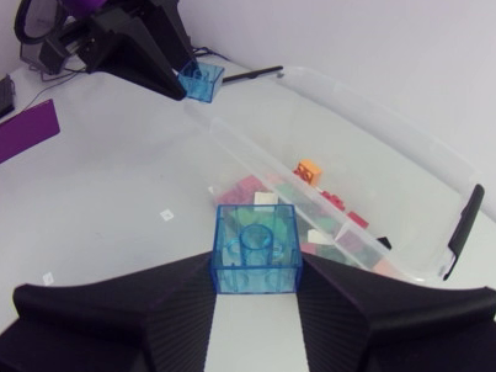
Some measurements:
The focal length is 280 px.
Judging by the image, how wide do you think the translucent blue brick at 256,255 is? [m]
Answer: 0.03
